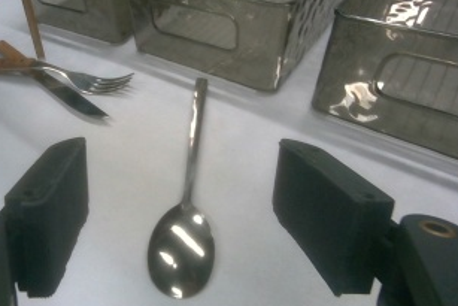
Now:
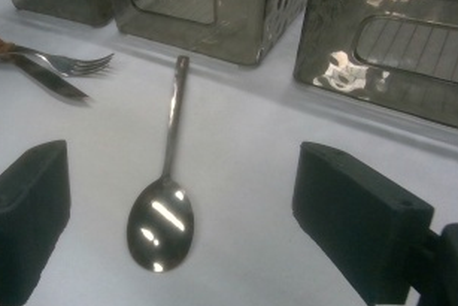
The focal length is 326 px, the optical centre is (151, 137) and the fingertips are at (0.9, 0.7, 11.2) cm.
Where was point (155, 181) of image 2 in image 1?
[175, 206]
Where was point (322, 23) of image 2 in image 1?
[343, 55]
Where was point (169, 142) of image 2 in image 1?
[189, 166]
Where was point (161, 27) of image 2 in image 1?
[180, 48]
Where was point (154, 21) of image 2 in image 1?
[173, 42]
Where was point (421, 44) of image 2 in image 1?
[441, 81]
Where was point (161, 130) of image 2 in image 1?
[181, 153]
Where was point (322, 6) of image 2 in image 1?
[345, 40]
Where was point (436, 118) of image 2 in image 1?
[456, 155]
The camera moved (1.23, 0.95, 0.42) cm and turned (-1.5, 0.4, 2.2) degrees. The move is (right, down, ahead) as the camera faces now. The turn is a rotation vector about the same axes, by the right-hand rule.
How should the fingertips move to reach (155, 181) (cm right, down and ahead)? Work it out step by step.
Match in image 1: (175, 206)
Lens distortion: small
With the camera's turn undone = (175, 206) rotated by (1.5, -0.4, -2.2) degrees = (175, 196)
Shift in x = 175 - 155 = 20 px
Pixels from centre = 175 - 151 = 24 px
Depth = (focal length · move right - pixels from centre · move ahead) / shift = (326 · 1.23 - 24 · 0.42) / 20 = (400.98 - 10.08) / 20 = 390.9 / 20 = 19.5 cm
Right of the camera = (x - centre x) · depth / focal length = (155 - 151) · 19.5 / 326 = 0.2 cm
Down from the camera = (y - centre y) · depth / focal length = (181 - 137) · 19.5 / 326 = 2.6 cm
From the fingertips = (right, down, depth) - fingertips = (0.2, 2.6, 19.5) - (0.9, 0.7, 11.2) = (-0.7, 1.9, 8.3) cm
Between the fingers? no
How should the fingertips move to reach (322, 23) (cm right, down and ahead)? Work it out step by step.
Match in image 1: (343, 55)
Lens distortion: small
With the camera's turn undone = (343, 55) rotated by (1.5, -0.4, -2.2) degrees = (338, 39)
Shift in x = 338 - 322 = 16 px
Pixels from centre = 338 - 151 = 187 px
Depth = (focal length · move right - pixels from centre · move ahead) / shift = (326 · 1.23 - 187 · 0.42) / 16 = (400.98 - 78.54) / 16 = 322.44 / 16 = 20.2 cm
Right of the camera ≈ 10.8 cm
Down from the camera ≈ -7.1 cm
From the fingertips = (right, down, depth) - fingertips = (10.8, -7.1, 20.2) - (0.9, 0.7, 11.2) = (9.9, -7.8, 9.0) cm
Between the fingers? no
